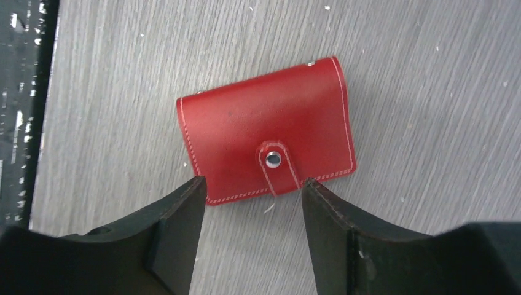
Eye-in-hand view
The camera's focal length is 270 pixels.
**Need depth of the red card holder from the camera. A rough figure will do.**
Roughly 17 centimeters

**How wide does the red card holder measure? A rough figure will do.**
Roughly 11 centimeters

